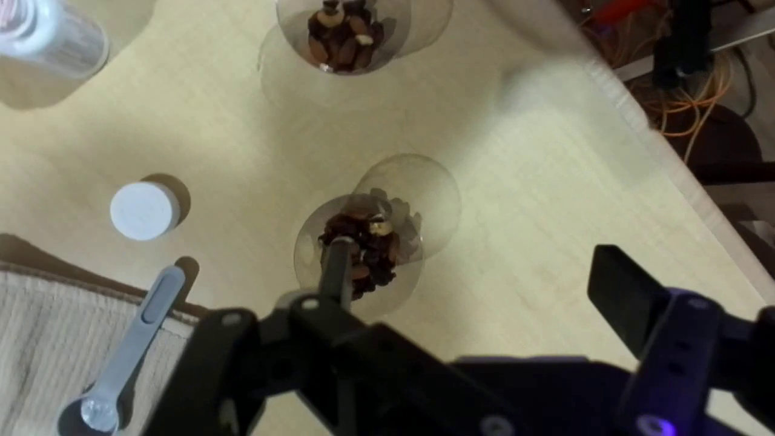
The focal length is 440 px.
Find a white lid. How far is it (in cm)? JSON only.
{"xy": [143, 204], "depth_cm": 33.0}
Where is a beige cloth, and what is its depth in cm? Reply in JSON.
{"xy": [65, 318], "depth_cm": 33.2}
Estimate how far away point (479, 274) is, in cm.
38.4
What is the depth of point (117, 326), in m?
0.337
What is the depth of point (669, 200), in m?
0.399
